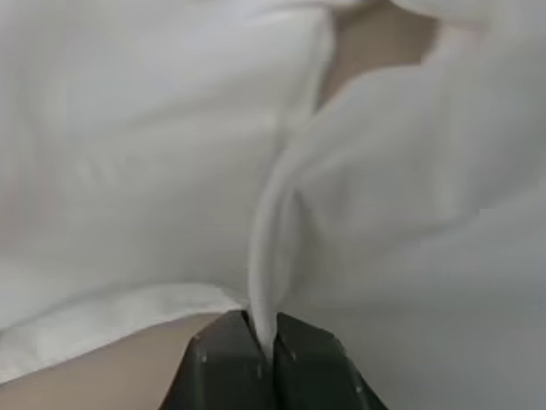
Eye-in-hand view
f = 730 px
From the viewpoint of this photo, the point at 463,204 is 10.3 cm away.
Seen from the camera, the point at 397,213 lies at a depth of 10.3 cm.
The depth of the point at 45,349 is 12.3 cm.
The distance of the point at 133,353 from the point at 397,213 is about 4.8 cm.
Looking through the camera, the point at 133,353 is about 11.7 cm away.
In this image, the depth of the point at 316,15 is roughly 12.2 cm.
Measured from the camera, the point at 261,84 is 12.0 cm away.
